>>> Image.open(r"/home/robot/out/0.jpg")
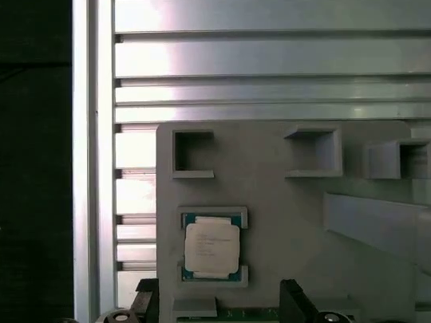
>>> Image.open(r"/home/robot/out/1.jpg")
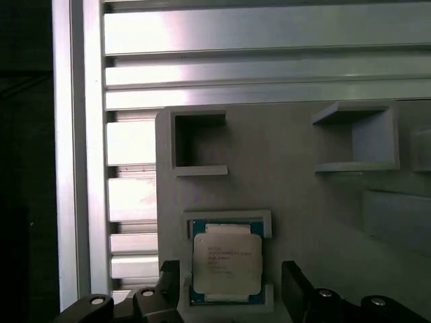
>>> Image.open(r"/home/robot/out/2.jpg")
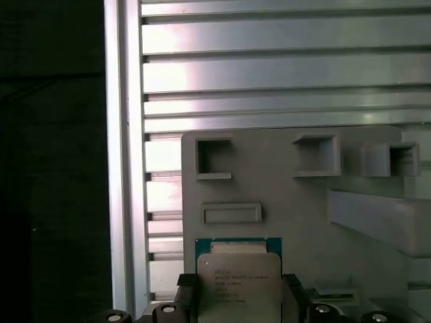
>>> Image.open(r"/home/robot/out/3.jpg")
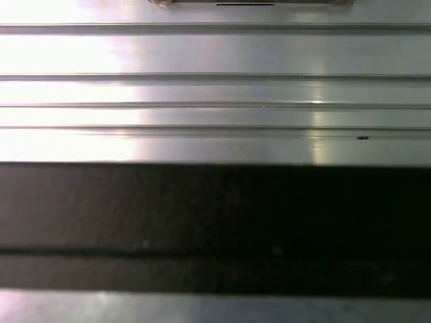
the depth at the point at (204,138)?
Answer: Approximately 8.1in
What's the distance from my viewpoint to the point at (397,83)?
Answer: Approximately 7.9in
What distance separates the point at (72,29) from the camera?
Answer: Approximately 8.2in
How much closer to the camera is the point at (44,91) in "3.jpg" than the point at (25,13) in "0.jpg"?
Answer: 35.8in
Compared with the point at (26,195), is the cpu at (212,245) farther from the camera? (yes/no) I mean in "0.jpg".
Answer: No
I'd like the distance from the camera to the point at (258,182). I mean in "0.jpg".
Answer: Approximately 10.6in
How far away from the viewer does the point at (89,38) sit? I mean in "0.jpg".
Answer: Approximately 10.8in
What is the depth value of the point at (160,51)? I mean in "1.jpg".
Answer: Approximately 7.6in
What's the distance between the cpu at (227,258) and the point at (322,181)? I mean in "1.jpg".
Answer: Approximately 3.3in
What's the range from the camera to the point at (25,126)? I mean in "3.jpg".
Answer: Approximately 8.2in
